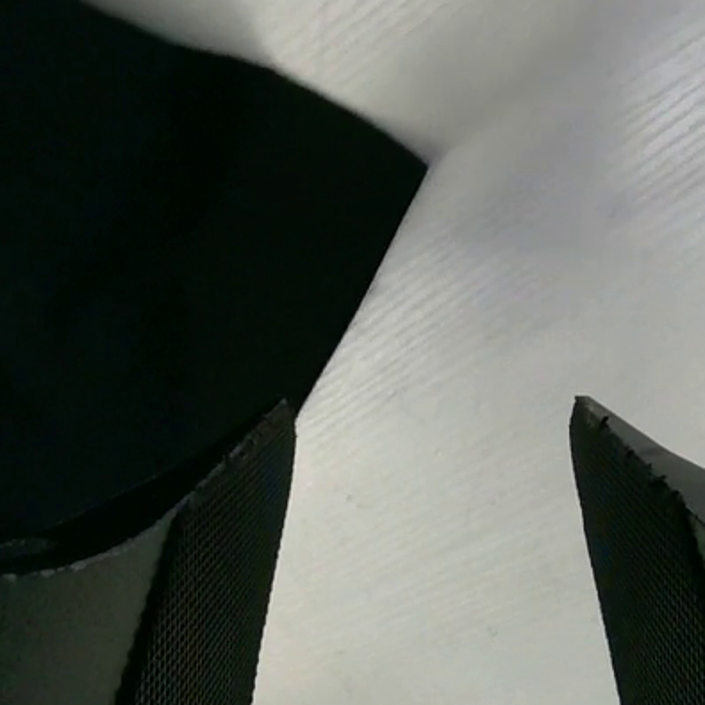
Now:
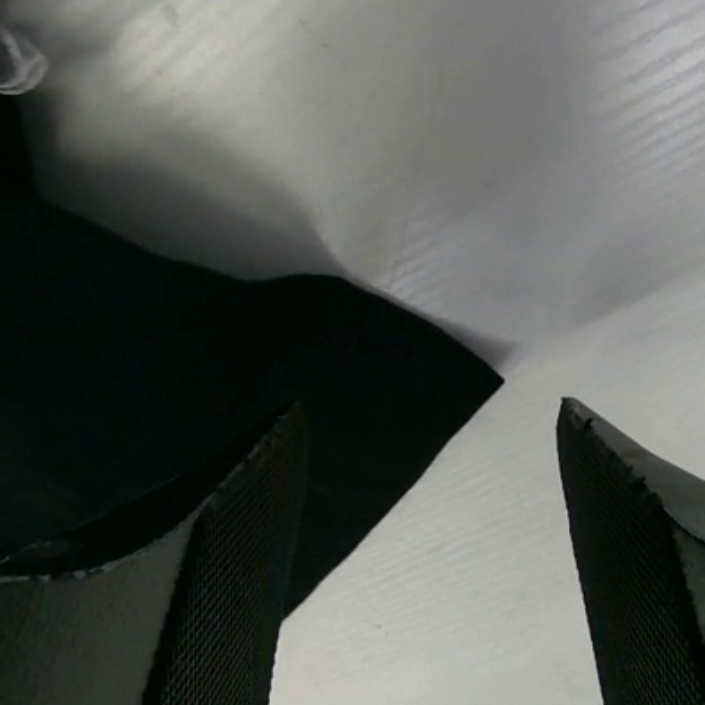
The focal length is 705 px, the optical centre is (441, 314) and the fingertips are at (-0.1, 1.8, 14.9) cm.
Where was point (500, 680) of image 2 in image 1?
[478, 569]
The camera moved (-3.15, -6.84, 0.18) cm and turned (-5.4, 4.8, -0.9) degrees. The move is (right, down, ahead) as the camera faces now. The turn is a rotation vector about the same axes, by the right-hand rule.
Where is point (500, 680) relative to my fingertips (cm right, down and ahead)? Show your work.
In image 1: (478, 569)
Lens distortion: small
Corrected for the turn = (478, 569) rotated by (5.4, -4.8, 0.9) degrees = (415, 496)
Shift in y = 496 - 680 = -184 px
Pixels from centre = 496 - 314 = 182 px
Depth = (focal length * move down - pixels from centre * move ahead) / shift = (705 * (-6.84) - 182 * 0.18) / (-184) = (-4822.2 - 32.76) / (-184) = -4854.96 / (-184) = 26.4 cm
Right of the camera: about 2.3 cm
Down from the camera: about 13.9 cm
From the fingertips = (right, down, depth) - fingertips = (2.3, 13.9, 26.4) - (-0.1, 1.8, 14.9) = (2.4, 12.1, 11.5) cm
Between the fingers? no
